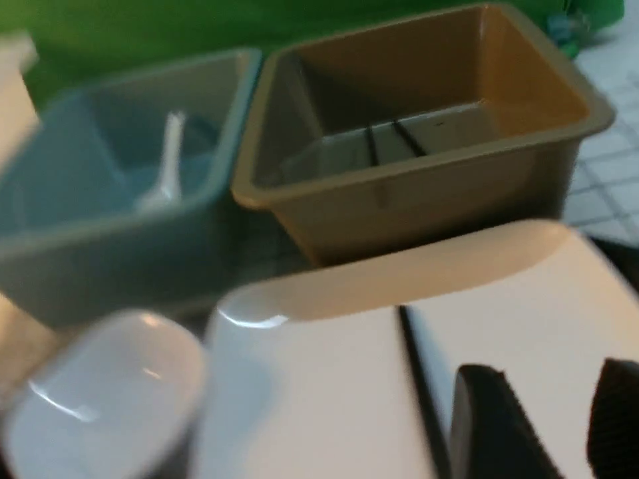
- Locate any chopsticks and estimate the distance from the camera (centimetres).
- column 416, row 372, 32.9 cm
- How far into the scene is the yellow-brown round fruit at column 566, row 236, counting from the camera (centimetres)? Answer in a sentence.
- I can't tell, because I don't see any yellow-brown round fruit.
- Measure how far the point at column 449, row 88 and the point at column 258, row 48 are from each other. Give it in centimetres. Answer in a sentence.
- That's roughly 19.6 cm.
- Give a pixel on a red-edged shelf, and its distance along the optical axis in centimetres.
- I can't spot any red-edged shelf.
